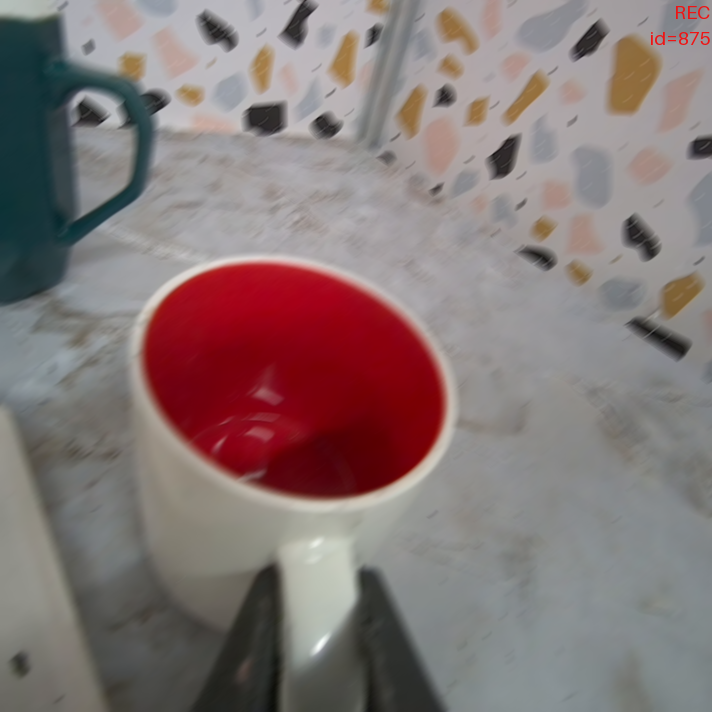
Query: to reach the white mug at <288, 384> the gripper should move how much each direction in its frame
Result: Roughly 0.4 inches left, 0.4 inches up and 3.0 inches forward.
